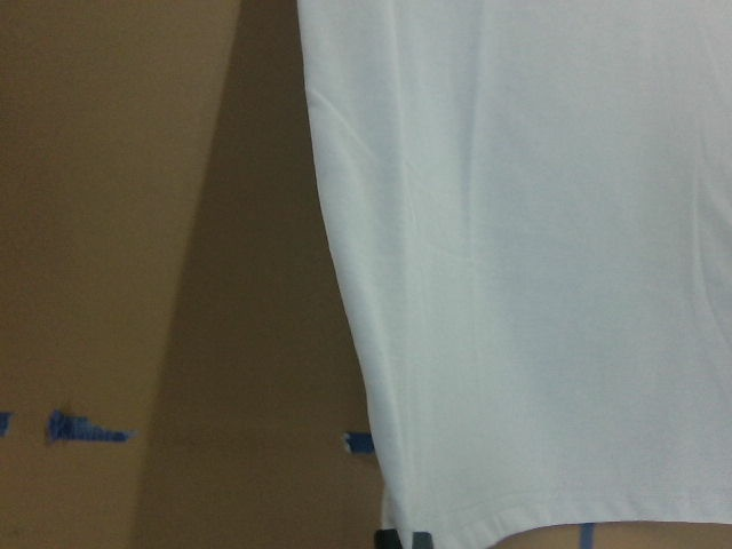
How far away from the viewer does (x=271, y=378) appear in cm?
28.6

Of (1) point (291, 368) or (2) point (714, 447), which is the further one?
(2) point (714, 447)

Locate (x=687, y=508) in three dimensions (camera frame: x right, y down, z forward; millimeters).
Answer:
(185, 133, 304)

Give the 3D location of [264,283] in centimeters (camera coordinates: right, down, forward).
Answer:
(-5.5, 0.3, 29.0)

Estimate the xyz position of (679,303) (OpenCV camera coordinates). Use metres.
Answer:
(0.193, 0.016, 0.327)

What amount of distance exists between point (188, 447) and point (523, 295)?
196mm

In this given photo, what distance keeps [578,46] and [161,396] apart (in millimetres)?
317

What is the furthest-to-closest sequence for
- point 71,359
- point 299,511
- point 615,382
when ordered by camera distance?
point 615,382 → point 299,511 → point 71,359

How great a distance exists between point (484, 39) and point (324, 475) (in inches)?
10.24

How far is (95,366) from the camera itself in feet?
0.876

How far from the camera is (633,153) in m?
0.334

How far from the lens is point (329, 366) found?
0.293 meters

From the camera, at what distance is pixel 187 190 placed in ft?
0.951

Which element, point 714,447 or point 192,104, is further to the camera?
point 714,447

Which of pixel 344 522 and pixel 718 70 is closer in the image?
pixel 344 522

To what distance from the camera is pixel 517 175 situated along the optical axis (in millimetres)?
305

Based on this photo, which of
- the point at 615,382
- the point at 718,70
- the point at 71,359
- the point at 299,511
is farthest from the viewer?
the point at 718,70

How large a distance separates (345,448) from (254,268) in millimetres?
111

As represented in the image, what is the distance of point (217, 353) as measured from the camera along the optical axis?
281mm

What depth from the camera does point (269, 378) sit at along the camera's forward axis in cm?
28.6

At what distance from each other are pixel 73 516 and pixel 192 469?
0.057 metres

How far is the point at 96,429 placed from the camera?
0.261 metres

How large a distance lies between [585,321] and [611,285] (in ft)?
0.098
